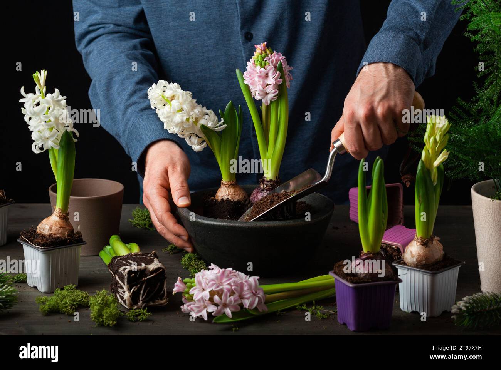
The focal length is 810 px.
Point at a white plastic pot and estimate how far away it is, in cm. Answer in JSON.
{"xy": [427, 288], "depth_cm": 104.8}
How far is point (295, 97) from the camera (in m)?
1.585
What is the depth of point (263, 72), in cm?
119.9
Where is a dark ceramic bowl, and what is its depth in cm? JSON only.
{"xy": [256, 238], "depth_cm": 112.5}
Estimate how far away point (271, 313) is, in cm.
107.7
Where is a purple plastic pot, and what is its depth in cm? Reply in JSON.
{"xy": [365, 303], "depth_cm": 101.4}
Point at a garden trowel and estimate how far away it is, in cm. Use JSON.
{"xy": [312, 176], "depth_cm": 121.9}
